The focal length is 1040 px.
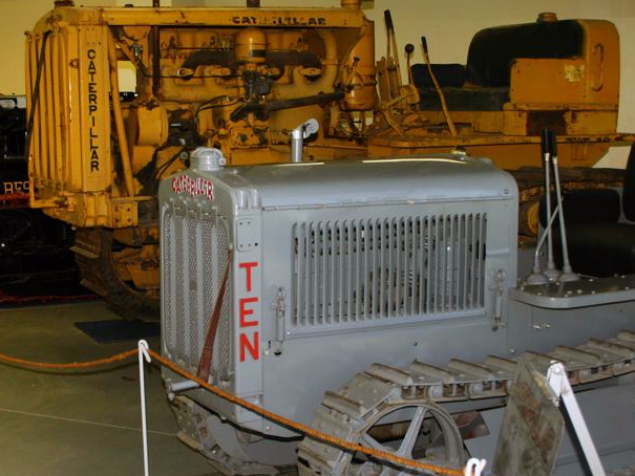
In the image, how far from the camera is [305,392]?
4.16 m

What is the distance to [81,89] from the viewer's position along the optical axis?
7.48m

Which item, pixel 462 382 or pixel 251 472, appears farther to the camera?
pixel 251 472

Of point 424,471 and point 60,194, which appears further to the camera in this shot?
point 60,194

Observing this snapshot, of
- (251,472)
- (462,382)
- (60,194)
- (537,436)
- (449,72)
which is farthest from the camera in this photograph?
(449,72)

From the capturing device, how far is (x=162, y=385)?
6.60 metres

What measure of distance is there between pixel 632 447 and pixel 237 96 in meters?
4.80

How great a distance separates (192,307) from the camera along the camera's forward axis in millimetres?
4441

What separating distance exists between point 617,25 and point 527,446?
9045 millimetres

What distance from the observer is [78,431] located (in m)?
5.74

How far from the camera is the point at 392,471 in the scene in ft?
13.3

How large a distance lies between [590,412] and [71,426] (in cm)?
293

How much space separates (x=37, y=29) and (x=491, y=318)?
197 inches

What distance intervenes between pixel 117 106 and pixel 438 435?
406 cm

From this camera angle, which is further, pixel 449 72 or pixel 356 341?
pixel 449 72

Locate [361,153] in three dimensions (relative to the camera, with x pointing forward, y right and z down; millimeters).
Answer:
(8298, 352, -673)

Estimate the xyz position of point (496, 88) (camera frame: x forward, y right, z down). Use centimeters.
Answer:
(831, 143, -119)

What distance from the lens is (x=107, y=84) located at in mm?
7569

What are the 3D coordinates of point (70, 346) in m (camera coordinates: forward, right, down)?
(7.72, -1.84, 0.81)

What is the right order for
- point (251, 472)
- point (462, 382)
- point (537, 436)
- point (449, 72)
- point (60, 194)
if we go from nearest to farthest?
point (537, 436) → point (462, 382) → point (251, 472) → point (60, 194) → point (449, 72)

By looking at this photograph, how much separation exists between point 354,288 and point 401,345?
0.32 metres

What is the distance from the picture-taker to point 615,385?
4715 mm

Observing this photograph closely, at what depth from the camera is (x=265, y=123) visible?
26.9 ft
